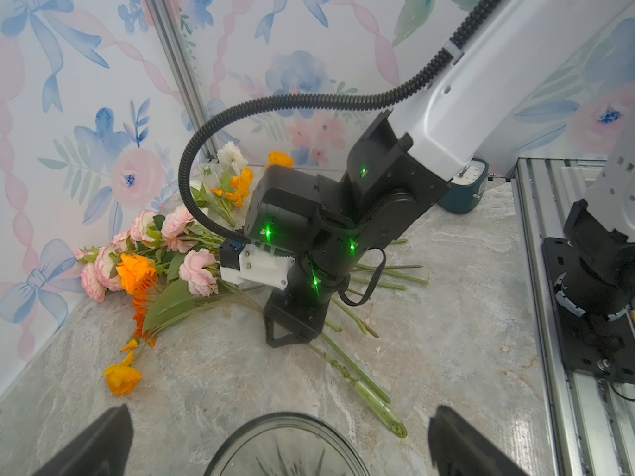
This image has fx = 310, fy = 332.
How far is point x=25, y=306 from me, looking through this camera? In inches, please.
Point x=25, y=306 sits about 18.1 inches away.
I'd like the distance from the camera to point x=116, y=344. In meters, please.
The depth is 0.464 meters.
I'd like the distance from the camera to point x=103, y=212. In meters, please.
Estimated at 0.570 meters.
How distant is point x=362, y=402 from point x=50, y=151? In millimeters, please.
approx 596 millimeters
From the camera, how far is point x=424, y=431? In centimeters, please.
Roughly 36.4 centimeters from the viewpoint.
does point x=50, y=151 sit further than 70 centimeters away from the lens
No.
